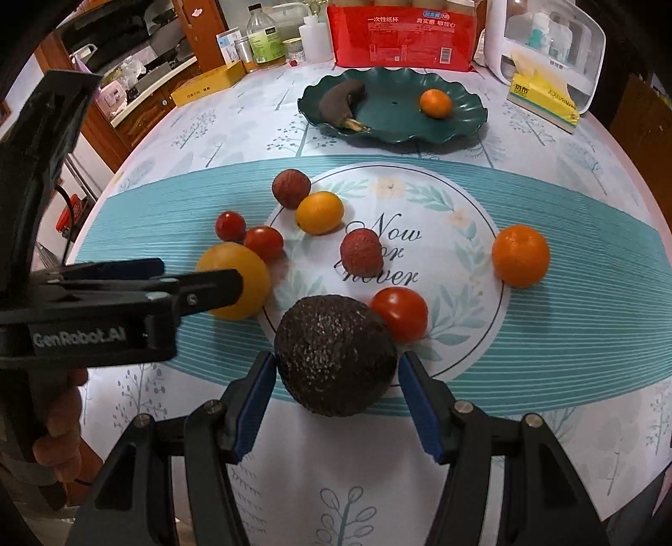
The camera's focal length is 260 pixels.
### Pretend the robot grabs the small orange at (521,255) and brings it to the plate at (390,111). Does the gripper carry it left or right in the frame?
(A) left
(B) right
A

### Does the avocado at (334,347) measure wider than 26 mm?
(A) No
(B) Yes
B

### The avocado: which way does the small orange at (521,255) have to move to get there, right or left?
(A) right
(B) left
B

### To get to the avocado, which way along the depth axis does the plate at (390,111) move, closer to the camera or farther from it?
(A) farther
(B) closer
B

